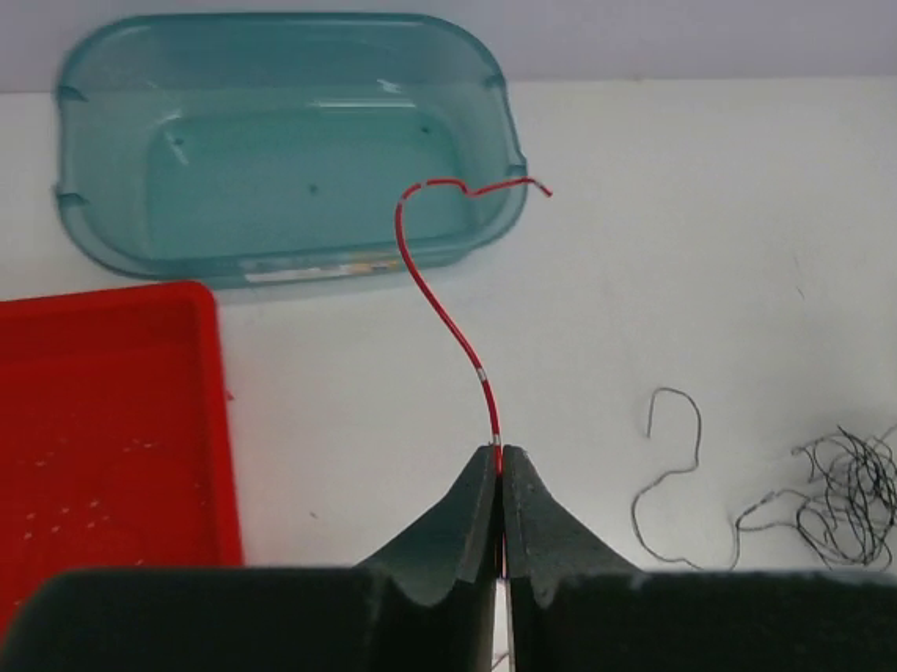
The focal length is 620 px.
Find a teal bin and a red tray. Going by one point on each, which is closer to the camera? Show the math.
Teal bin: at (242, 148), depth ~ 58.2 cm
Red tray: at (117, 474), depth ~ 47.0 cm
Depths: 47.0 < 58.2
Closer to the camera: red tray
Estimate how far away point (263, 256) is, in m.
0.477
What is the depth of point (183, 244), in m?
0.542
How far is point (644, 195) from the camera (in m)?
0.654
